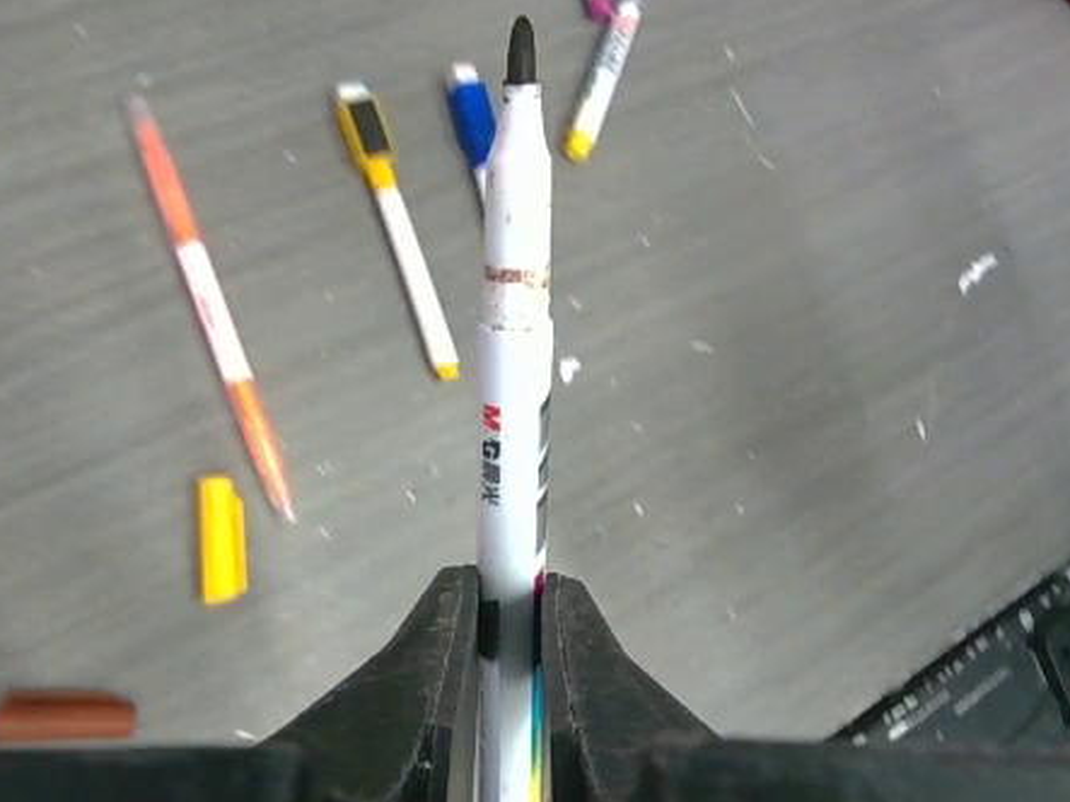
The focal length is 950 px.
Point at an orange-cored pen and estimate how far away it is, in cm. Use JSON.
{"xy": [167, 189], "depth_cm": 32.0}
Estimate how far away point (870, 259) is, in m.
0.44
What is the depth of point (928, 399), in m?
0.45
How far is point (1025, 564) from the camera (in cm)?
46.5
